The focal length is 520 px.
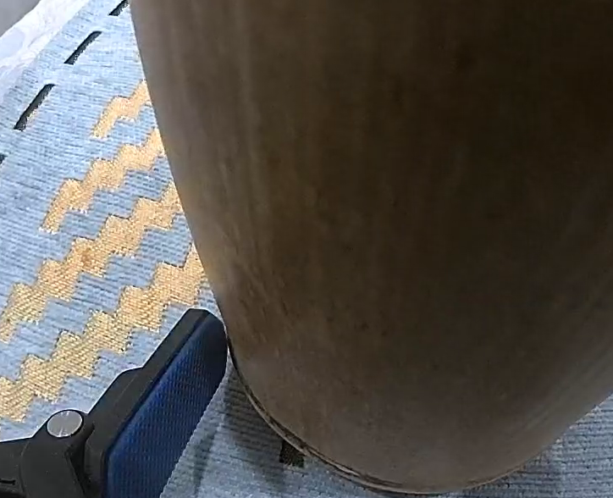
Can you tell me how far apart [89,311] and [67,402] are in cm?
3.3

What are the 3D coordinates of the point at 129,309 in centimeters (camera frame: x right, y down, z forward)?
(-6.2, 2.2, 17.3)

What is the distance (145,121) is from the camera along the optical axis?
0.729 feet

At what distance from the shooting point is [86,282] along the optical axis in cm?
17.8

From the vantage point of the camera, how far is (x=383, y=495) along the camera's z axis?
0.449 ft

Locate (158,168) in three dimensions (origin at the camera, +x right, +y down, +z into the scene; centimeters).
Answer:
(-6.2, -3.0, 20.7)

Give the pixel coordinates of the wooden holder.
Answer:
(474, 130)

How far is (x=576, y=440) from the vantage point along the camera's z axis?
140 millimetres

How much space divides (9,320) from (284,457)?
109mm

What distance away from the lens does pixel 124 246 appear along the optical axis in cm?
18.6

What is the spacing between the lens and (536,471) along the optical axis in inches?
5.36

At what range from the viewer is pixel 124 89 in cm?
23.6

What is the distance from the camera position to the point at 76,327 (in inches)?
6.65
